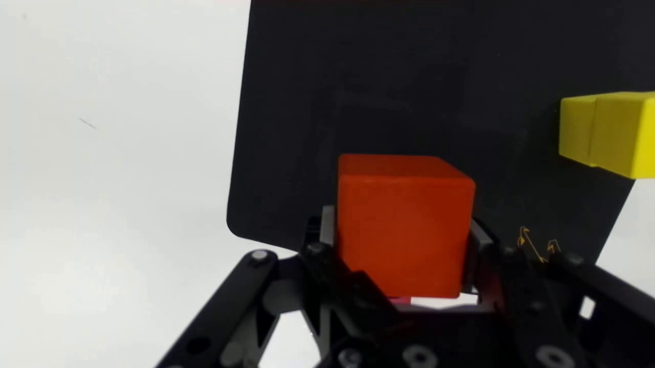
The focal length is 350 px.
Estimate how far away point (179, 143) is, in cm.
36.6
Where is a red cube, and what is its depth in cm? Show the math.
Location: (404, 229)
Opposite edges: (336, 225), (469, 229)
Size in the image = sqrt((469 - 336)**2 + (229 - 225)**2) = 133 px
Real size ~ 5.3 cm
Depth = focal length * real size / size in the image = 350 * 5.3 / 133 = 13.9 cm
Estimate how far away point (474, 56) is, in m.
0.305
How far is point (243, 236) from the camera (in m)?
0.386
